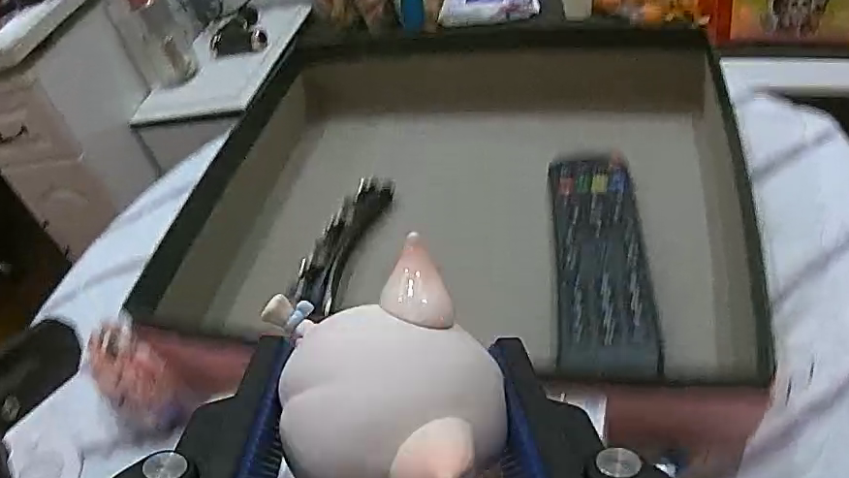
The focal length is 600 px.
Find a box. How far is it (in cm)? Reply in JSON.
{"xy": [755, 2], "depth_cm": 83.1}
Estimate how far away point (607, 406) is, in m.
0.19
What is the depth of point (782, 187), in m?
0.28
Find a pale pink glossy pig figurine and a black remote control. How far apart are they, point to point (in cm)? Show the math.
Pale pink glossy pig figurine: pixel (389, 391), depth ~ 8.7 cm
Black remote control: pixel (610, 330), depth ~ 23.6 cm
Gap across the image ~ 9.7 cm
Depth gap = 23.6 - 8.7 = 14.9 cm
Straight-line distance = sqrt(gap across the image**2 + depth gap**2) = sqrt(9.7**2 + 14.9**2) = 17.8 cm
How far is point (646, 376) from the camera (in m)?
0.18
